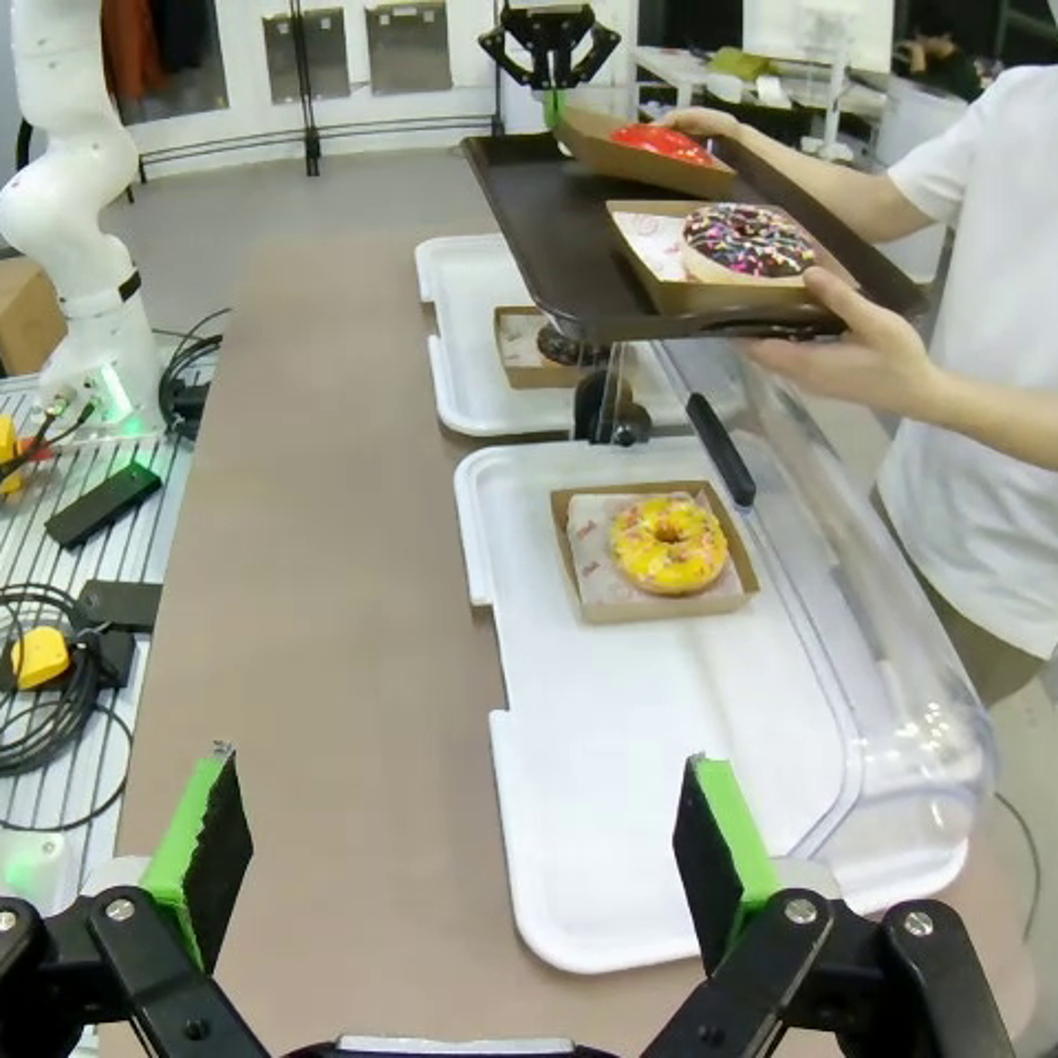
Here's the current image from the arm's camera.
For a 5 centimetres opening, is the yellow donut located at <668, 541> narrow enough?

no

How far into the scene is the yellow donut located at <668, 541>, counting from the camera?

61.7 centimetres from the camera.

